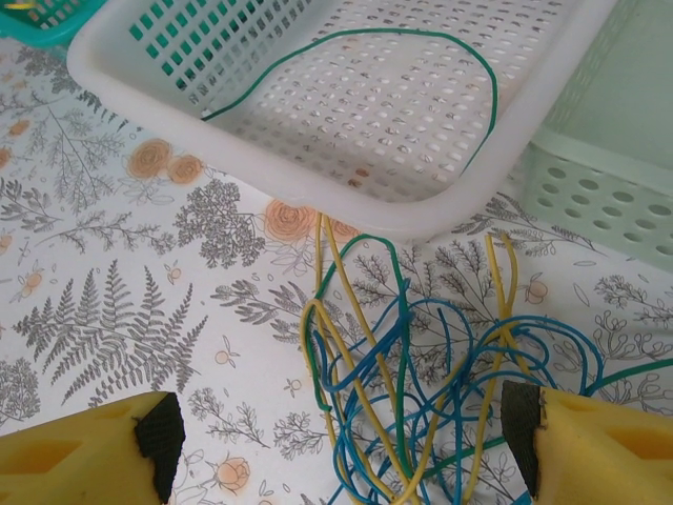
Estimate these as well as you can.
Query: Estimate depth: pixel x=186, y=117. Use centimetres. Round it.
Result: 19 centimetres
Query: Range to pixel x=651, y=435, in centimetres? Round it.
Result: 7 centimetres
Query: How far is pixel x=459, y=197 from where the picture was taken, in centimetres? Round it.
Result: 14 centimetres
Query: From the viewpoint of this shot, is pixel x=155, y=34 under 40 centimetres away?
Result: yep
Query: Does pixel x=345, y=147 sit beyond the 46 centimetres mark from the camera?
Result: nope
